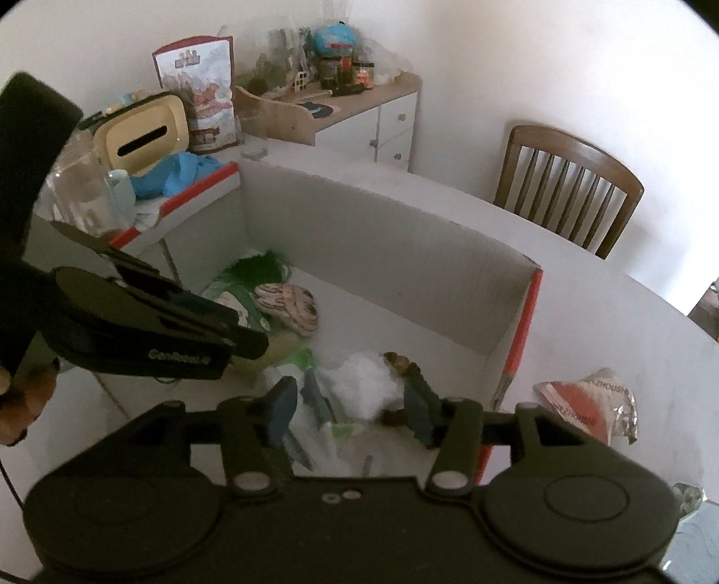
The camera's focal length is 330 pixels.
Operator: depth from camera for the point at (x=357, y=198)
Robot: 9.7 in
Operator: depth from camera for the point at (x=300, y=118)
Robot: 21.3 in
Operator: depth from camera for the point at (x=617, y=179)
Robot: 26.7 in
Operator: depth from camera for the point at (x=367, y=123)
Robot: 28.5 in
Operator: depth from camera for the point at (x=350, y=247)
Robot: 11.0 in
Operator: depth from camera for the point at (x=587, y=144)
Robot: 27.2 in
